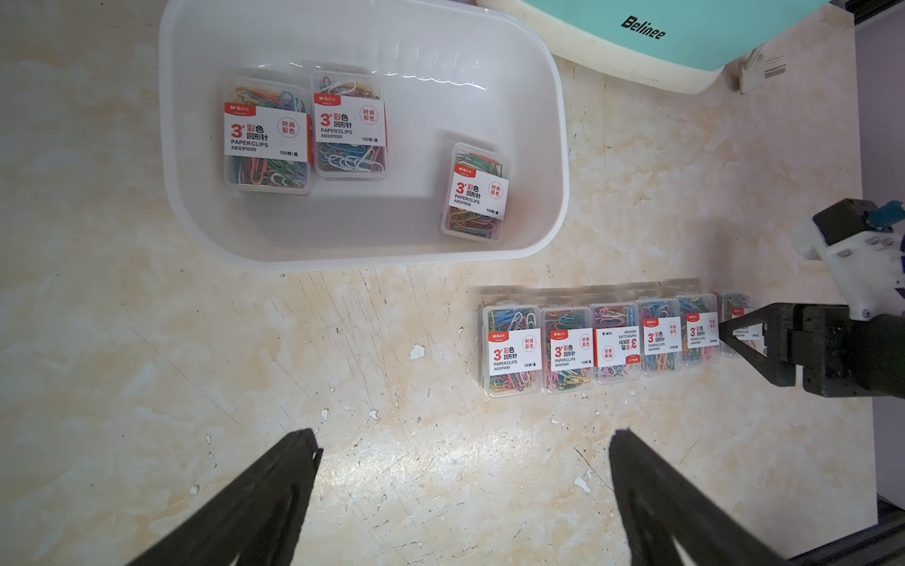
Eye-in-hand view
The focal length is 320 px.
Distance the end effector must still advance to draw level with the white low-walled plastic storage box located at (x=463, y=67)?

About 240 millimeters, forward only.

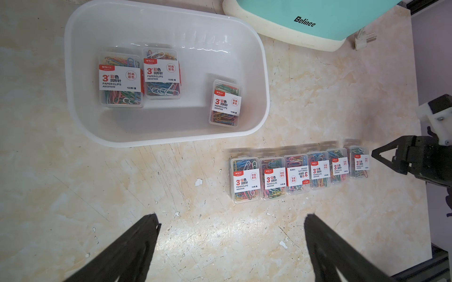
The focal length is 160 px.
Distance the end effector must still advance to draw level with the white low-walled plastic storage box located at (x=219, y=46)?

About 245 millimeters, forward only.

